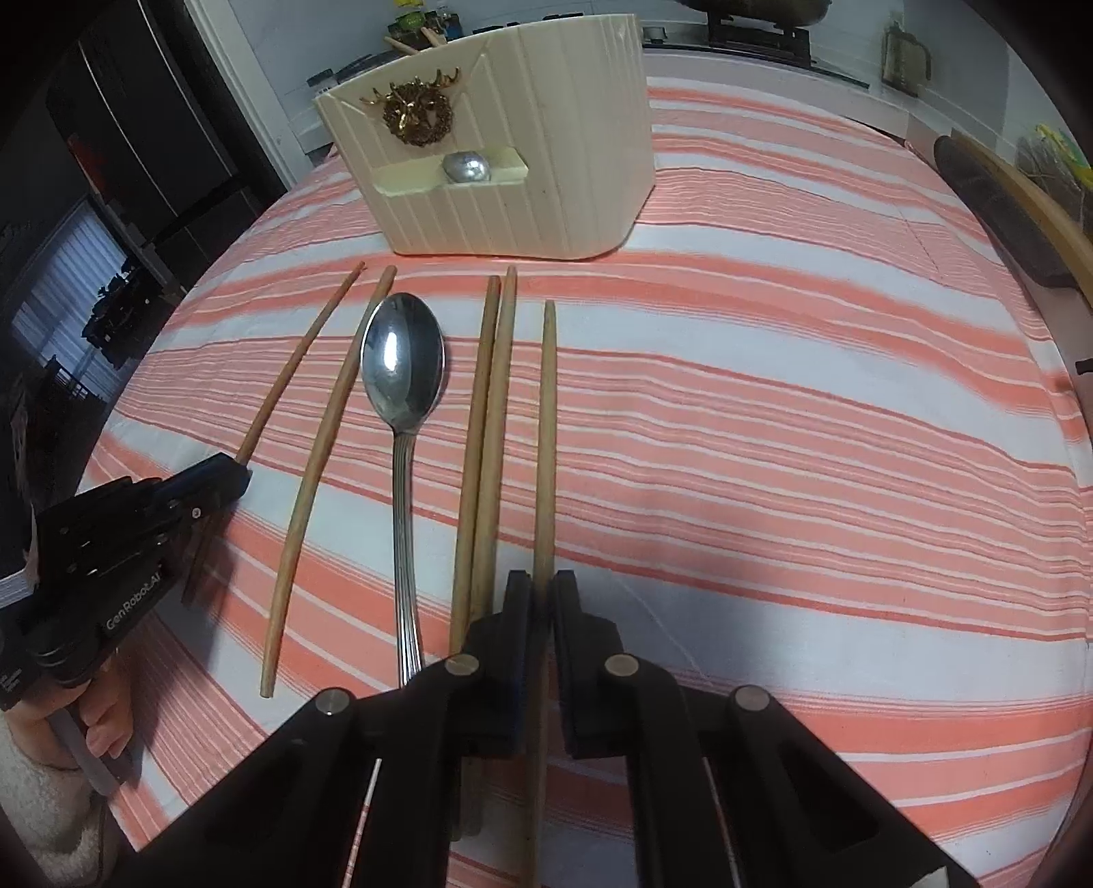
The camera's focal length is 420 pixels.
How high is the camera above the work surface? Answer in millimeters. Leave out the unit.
125

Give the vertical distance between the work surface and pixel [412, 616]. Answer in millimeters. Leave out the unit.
0

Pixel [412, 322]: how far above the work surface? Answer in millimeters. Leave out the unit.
20

